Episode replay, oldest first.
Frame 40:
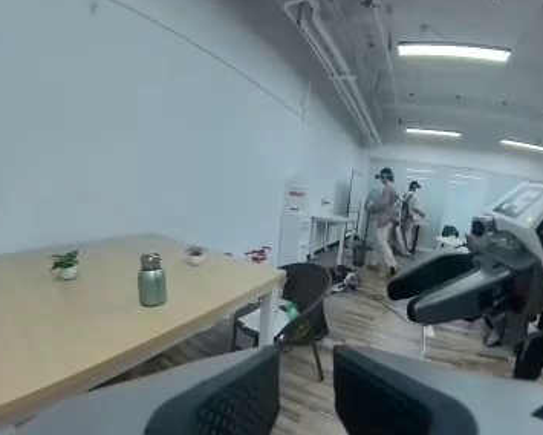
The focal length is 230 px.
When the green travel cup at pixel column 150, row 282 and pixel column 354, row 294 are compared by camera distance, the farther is pixel column 354, row 294.
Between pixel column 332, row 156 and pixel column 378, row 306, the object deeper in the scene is pixel column 332, row 156.
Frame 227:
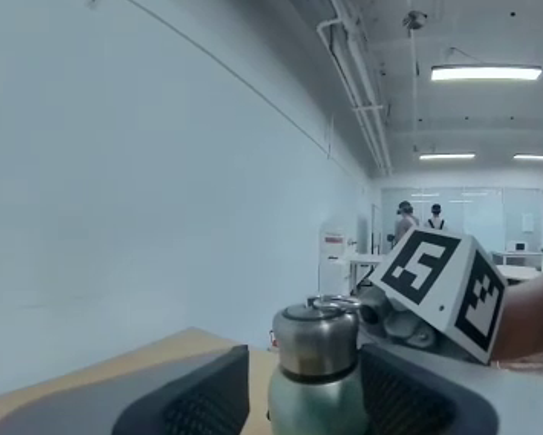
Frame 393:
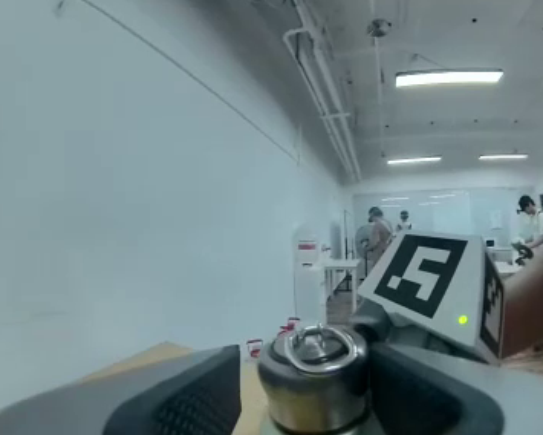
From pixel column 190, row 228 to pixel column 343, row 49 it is 10.4 feet.
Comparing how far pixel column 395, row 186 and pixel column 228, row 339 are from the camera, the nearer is pixel column 228, row 339.
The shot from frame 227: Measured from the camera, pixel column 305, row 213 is 7.4 feet away.
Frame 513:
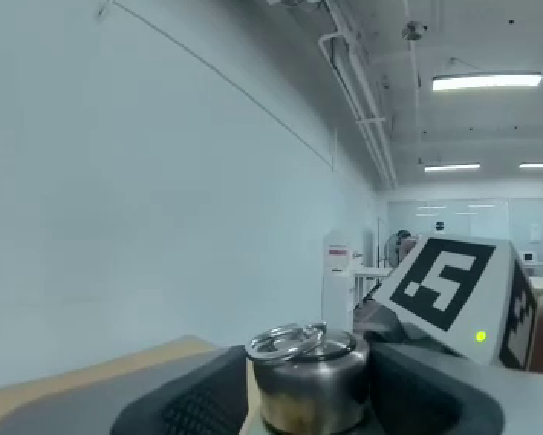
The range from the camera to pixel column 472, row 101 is 10.1 feet.
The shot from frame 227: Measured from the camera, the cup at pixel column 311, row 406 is 0.4 feet away.
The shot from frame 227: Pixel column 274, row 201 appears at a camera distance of 5.8 feet.
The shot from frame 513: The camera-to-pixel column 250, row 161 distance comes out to 5.0 feet.
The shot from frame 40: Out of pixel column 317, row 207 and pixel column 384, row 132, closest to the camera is pixel column 317, row 207.
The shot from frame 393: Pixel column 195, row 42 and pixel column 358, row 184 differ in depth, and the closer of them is pixel column 195, row 42.
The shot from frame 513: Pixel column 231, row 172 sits 4.5 feet from the camera.
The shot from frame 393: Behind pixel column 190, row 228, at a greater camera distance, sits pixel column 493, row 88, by 4.9 feet.
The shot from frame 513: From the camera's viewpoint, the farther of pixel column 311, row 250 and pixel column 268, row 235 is pixel column 311, row 250.
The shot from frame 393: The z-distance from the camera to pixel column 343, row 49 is 9.0 feet.
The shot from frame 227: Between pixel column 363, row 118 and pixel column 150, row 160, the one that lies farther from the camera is pixel column 363, row 118.
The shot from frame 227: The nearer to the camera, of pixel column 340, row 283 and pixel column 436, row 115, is pixel column 340, row 283.
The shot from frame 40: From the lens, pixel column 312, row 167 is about 12.1 feet away.
